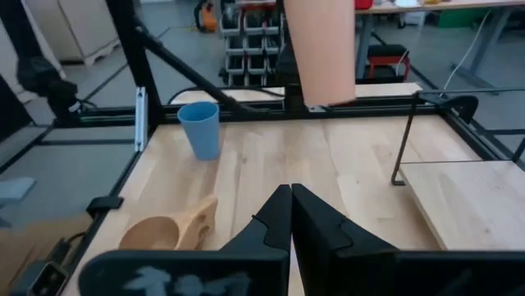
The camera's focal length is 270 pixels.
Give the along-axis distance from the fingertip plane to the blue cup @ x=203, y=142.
about 40.8cm
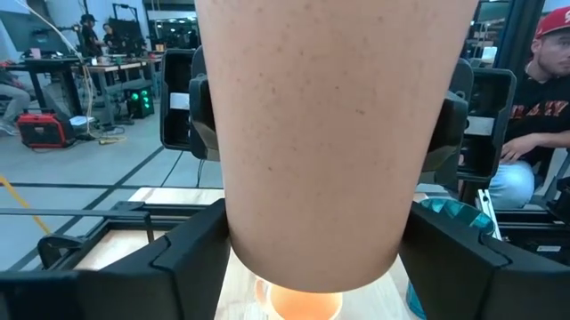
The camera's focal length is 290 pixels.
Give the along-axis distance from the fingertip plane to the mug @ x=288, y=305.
about 17.0cm
